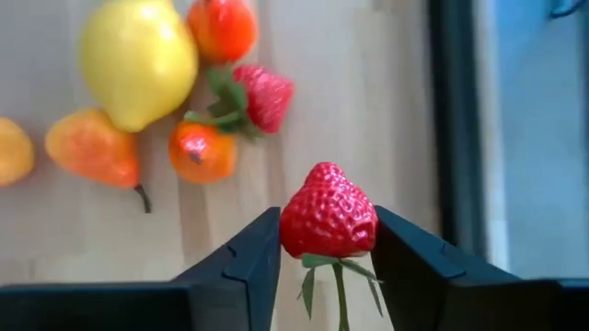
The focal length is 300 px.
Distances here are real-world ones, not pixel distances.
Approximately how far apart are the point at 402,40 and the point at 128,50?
0.138 meters

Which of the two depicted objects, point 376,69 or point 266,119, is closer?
point 266,119

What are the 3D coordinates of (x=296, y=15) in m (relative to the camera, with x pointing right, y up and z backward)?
(-0.002, 0.080, -0.158)

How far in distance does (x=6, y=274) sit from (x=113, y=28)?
0.397ft

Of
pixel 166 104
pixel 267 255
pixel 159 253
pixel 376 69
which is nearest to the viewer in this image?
pixel 267 255

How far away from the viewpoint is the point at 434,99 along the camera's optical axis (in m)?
0.170

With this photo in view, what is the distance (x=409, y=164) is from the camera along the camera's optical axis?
17.0cm

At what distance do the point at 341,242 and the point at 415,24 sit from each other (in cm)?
14.6

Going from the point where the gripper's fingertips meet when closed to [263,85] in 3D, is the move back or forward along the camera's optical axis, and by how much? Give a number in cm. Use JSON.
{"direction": "forward", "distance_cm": 2.0}

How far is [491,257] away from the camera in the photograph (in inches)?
6.48

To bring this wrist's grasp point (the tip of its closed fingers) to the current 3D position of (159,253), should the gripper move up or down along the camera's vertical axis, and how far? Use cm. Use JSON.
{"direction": "down", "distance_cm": 2.5}

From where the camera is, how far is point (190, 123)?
12.5 cm

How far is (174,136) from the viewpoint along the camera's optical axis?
124 millimetres

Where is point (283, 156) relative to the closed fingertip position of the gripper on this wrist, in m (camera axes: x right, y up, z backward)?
(-0.019, 0.023, -0.047)

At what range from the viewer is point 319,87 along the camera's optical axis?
0.160 m

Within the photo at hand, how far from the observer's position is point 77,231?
0.456ft

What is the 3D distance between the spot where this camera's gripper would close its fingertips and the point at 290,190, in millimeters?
51

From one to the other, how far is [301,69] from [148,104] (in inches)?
3.07

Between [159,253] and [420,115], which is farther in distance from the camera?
[420,115]

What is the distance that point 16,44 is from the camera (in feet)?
0.440

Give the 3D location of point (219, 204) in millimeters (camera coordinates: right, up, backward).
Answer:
(-41, -20, -151)

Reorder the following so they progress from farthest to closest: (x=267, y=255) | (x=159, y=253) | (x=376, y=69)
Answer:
(x=376, y=69), (x=159, y=253), (x=267, y=255)

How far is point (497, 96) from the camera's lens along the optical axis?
0.551ft

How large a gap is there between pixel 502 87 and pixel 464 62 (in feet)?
0.129

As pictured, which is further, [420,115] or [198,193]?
[420,115]

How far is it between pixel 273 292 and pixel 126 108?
3.49 inches

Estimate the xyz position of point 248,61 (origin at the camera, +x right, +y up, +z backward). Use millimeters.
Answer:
(-27, 54, -153)
